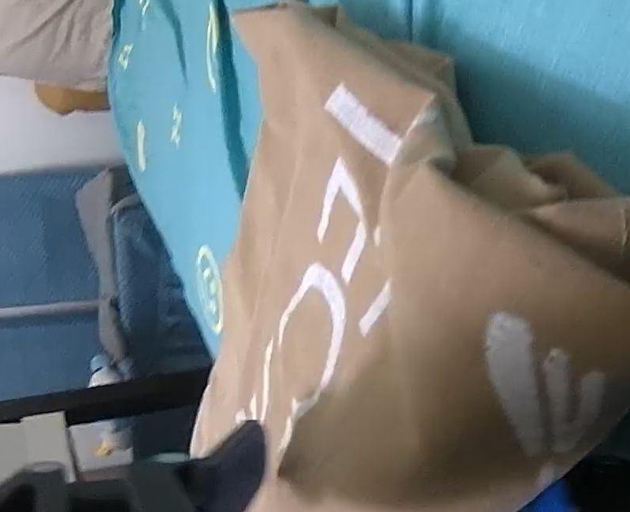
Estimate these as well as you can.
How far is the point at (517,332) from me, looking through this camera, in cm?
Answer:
8.5
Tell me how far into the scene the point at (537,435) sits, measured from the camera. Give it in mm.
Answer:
89
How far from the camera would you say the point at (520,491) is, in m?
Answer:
0.093
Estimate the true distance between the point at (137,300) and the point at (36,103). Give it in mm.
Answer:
551
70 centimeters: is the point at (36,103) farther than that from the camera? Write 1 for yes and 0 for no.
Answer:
1
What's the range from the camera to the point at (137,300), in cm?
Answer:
114.9
